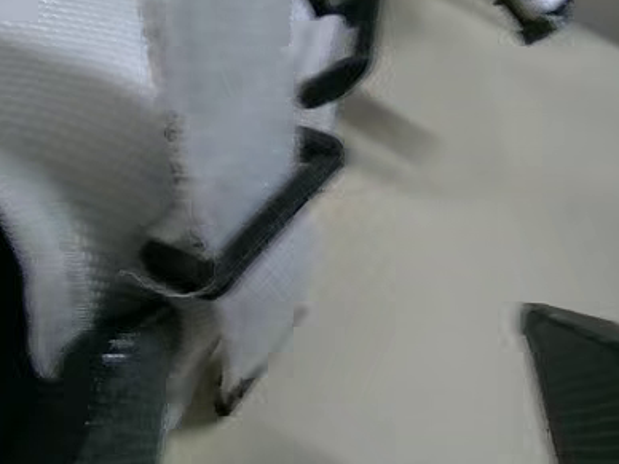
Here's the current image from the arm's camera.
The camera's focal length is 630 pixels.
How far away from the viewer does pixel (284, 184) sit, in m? 0.088 meters.
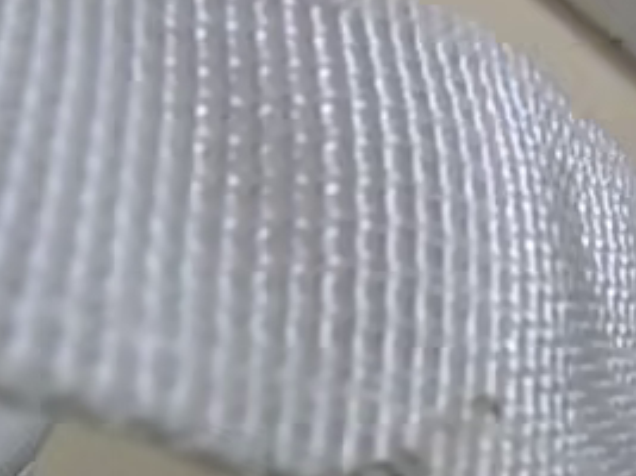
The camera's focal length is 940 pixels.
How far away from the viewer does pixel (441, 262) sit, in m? 0.060 meters.
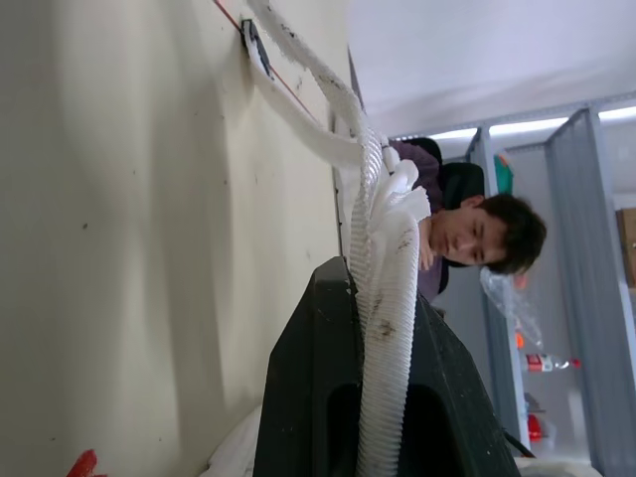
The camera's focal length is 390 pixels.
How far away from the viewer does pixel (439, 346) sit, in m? 0.063 meters.
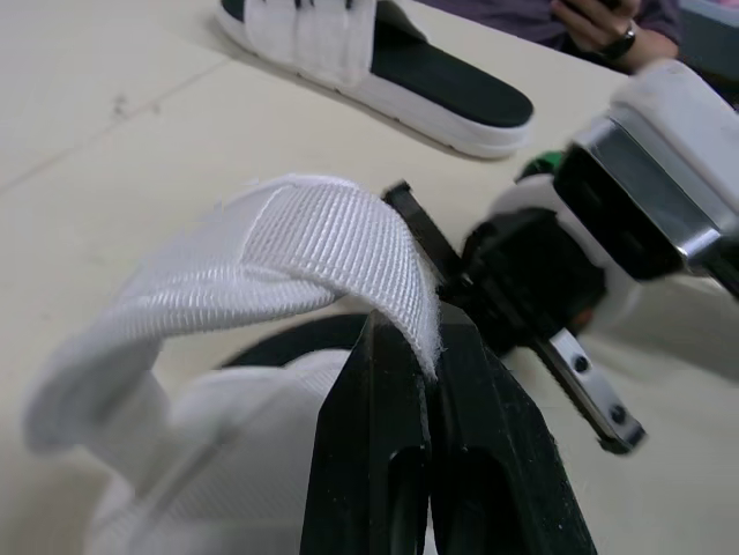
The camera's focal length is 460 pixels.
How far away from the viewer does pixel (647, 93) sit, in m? 0.104 meters.
